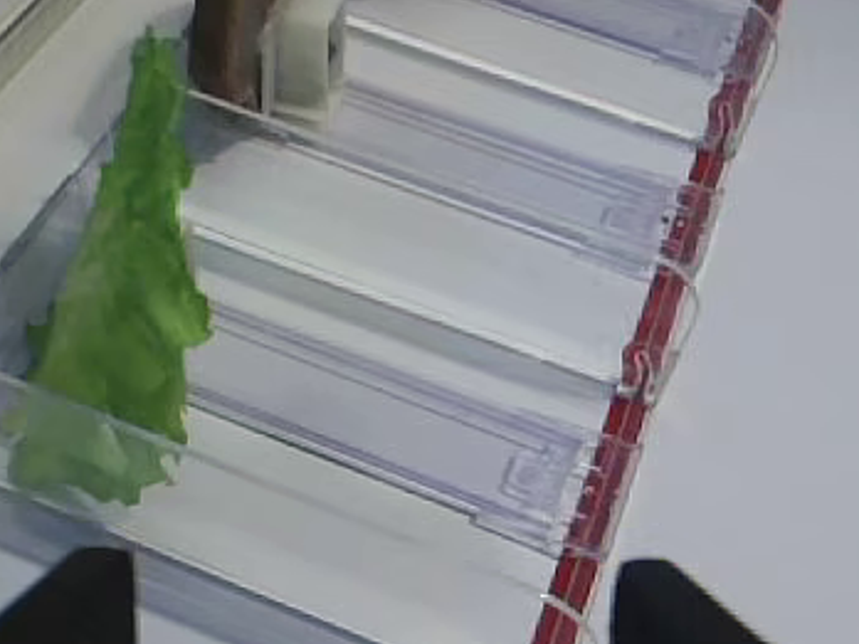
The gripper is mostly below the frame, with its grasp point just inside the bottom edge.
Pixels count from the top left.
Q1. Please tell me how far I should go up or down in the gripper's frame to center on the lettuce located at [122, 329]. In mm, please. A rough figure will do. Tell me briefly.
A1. It's 25mm down.

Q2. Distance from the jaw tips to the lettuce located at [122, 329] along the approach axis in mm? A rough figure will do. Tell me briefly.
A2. About 154mm along the axis.

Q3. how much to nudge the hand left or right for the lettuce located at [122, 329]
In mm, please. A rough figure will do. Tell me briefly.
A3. Approximately 59mm left.

